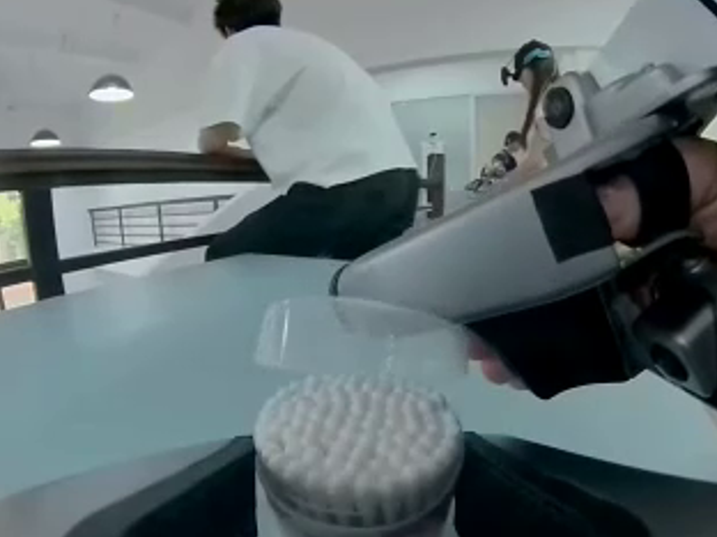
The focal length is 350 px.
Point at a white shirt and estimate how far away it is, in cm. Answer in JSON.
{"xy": [315, 118], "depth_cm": 85.1}
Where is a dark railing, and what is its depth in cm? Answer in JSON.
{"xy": [132, 226], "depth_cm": 526.5}
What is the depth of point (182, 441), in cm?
19.1
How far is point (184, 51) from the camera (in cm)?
401.1
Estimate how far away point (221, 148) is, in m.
0.902
